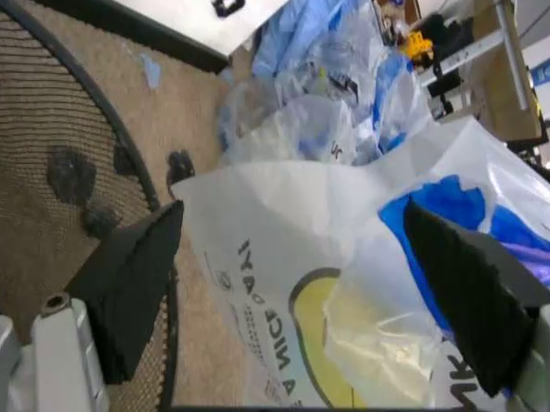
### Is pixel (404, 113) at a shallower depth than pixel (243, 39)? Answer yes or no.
no

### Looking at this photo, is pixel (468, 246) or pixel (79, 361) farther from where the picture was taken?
pixel (468, 246)

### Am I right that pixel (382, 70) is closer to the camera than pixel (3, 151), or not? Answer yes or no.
no

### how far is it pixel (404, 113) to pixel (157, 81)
67.0 cm

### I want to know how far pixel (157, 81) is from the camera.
54.4 cm

